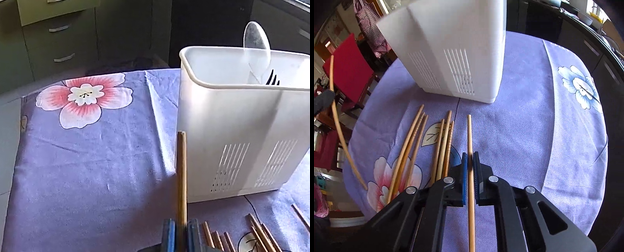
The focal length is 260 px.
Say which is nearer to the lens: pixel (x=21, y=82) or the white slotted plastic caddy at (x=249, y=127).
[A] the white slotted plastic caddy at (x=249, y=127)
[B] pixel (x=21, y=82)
[A] the white slotted plastic caddy at (x=249, y=127)

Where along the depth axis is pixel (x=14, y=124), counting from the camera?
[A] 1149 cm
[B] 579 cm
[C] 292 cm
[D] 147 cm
[D] 147 cm

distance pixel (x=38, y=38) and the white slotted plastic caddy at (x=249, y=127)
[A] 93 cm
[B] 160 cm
[B] 160 cm

